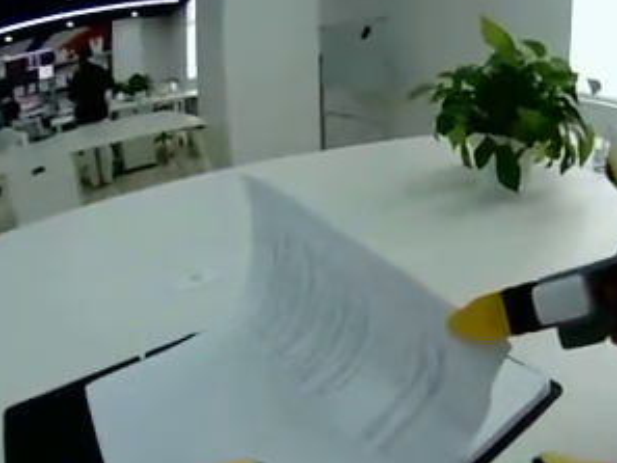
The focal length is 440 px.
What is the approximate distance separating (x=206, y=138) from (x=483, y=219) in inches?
107.56

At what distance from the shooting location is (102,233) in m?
0.828

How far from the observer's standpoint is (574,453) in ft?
0.888

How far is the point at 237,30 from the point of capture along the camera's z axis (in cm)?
264.7

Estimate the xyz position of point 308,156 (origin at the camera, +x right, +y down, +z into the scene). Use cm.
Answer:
(-0.4, -22.3, 129.8)

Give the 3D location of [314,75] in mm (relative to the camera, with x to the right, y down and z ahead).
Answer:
(12, -1137, 3071)

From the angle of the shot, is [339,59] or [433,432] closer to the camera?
[433,432]

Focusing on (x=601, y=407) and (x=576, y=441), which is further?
(x=601, y=407)

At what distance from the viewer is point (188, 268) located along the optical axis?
0.645m

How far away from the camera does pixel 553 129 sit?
0.749 metres

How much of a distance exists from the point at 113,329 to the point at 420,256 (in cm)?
44.0

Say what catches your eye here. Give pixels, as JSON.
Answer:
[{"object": "lifted page", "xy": [335, 351]}]

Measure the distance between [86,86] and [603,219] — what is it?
4.517 m

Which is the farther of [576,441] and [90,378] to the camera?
[90,378]

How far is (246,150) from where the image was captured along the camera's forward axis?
2964 mm

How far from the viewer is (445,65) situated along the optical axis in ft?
9.296

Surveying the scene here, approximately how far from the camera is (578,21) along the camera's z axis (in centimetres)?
195.2

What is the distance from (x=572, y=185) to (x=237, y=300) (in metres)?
0.868
